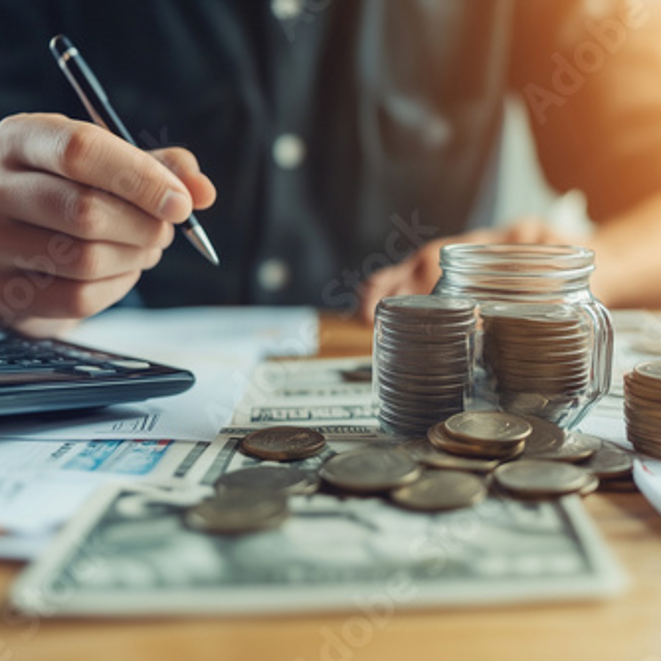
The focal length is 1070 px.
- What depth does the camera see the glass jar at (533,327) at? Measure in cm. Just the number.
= 33.7
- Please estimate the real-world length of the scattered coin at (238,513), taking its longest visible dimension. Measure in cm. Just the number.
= 2.6
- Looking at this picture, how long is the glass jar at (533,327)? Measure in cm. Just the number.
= 6.4
